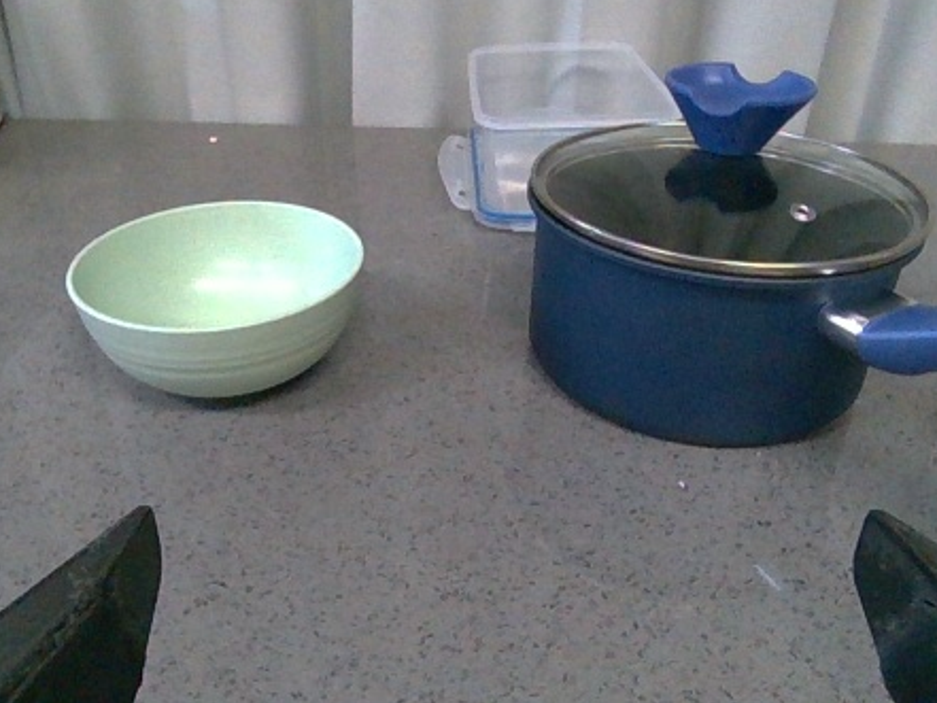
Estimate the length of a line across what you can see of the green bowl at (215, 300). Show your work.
True size ≈ 12.3 cm
Opposite edges: (71, 299), (355, 299)
Size in pixels = 355 - 71 = 284 px
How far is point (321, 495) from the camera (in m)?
0.337
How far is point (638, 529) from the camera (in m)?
0.320
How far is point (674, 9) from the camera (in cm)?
69.8
